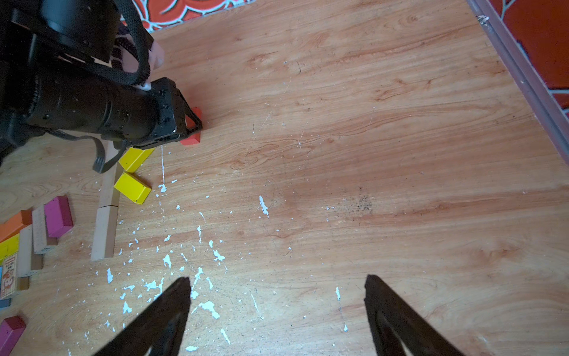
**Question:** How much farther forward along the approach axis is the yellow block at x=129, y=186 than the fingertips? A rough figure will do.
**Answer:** 22 cm in the pointing direction.

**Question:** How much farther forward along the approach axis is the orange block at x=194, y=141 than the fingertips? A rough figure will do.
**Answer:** 27 cm in the pointing direction.

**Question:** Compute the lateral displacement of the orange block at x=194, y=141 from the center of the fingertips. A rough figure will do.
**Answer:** Best guess: 15 cm to the left.

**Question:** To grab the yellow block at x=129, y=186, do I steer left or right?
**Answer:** I'd say left.

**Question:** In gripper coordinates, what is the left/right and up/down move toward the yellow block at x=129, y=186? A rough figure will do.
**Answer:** The gripper should go 25 cm to the left and 8 cm down.

